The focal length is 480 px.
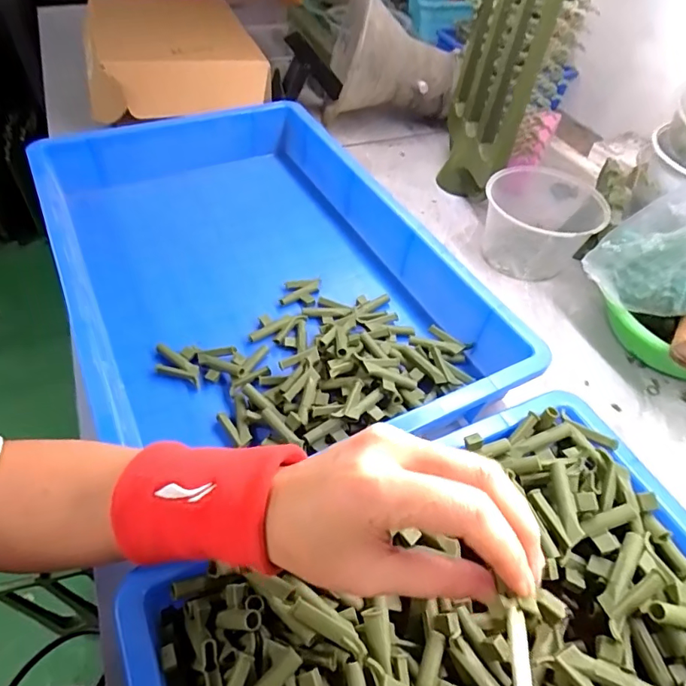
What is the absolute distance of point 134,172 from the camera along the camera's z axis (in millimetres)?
683

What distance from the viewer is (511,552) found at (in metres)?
0.193

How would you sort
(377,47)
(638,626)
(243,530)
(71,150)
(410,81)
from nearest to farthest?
(243,530), (638,626), (71,150), (377,47), (410,81)

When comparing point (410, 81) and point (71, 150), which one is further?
point (410, 81)

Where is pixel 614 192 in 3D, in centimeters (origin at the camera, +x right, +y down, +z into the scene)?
(33.7, -18.7, 60.9)

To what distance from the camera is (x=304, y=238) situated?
0.624 meters

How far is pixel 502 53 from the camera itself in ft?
2.014

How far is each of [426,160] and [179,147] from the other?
0.380 metres

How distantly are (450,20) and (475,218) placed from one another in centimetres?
53.4

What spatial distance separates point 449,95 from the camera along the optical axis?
2.531 feet

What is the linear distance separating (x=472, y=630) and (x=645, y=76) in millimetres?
910

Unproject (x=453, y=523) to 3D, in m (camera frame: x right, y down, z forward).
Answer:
(0.044, 0.071, 0.190)

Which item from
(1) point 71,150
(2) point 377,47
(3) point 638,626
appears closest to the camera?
(3) point 638,626

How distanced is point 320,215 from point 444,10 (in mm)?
620

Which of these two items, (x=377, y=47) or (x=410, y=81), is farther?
(x=410, y=81)

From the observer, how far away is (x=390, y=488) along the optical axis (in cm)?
19.5

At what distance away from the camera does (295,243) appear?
0.618 metres

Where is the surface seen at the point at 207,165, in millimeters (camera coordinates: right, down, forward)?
(-205, -268, 723)

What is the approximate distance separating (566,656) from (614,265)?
374mm

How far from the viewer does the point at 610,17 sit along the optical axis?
77.9 cm

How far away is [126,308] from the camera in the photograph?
0.573m

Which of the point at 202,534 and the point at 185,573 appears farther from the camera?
the point at 185,573

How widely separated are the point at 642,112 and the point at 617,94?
55 millimetres
